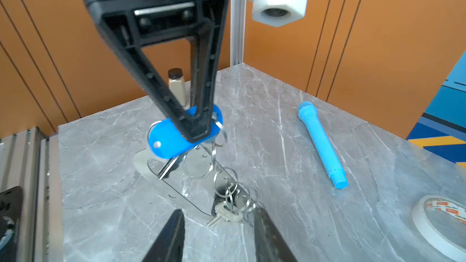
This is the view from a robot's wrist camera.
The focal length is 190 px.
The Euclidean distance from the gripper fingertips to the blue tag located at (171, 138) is 4.9 centimeters.
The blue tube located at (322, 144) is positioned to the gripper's right.
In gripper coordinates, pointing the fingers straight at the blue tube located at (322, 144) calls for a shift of 23.5 centimeters right and 17.4 centimeters down.
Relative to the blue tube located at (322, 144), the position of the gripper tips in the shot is lower.
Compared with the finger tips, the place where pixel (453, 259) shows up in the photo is lower.
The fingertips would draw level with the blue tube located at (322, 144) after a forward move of 28.6 centimeters.
